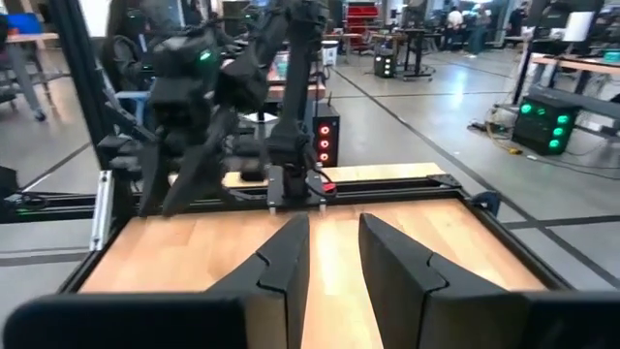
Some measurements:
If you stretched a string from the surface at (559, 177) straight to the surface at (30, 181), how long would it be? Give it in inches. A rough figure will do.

Around 169in.

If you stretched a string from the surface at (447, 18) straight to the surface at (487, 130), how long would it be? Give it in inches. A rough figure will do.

Around 128in.

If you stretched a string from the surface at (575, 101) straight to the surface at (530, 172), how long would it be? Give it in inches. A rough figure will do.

Around 33in.

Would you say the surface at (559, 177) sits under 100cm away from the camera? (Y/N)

N

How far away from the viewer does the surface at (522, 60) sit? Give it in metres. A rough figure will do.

3.54m, roughly.

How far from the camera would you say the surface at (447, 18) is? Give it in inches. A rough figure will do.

About 228in.

